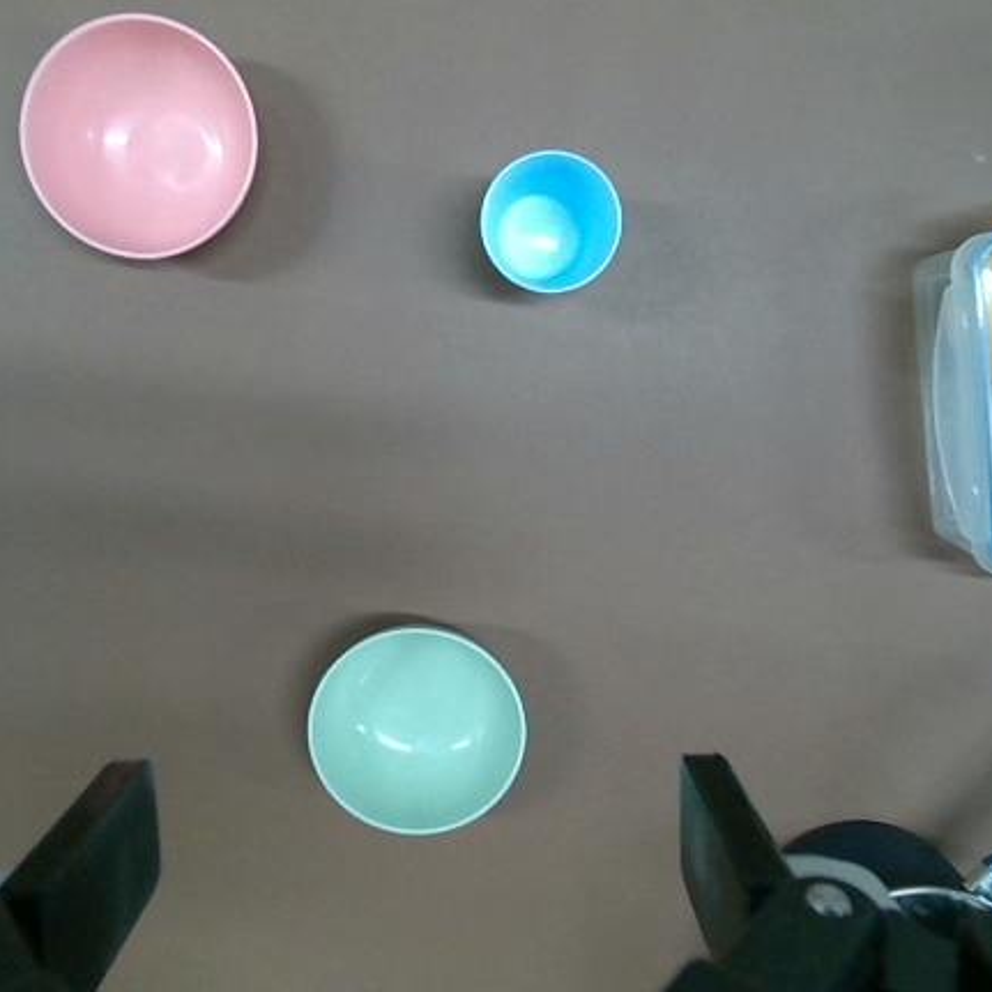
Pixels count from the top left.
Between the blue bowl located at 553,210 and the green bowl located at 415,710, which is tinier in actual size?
The blue bowl.
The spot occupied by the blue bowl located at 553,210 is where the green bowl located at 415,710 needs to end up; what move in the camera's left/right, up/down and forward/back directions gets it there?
Right 89 mm, up 323 mm, back 42 mm.
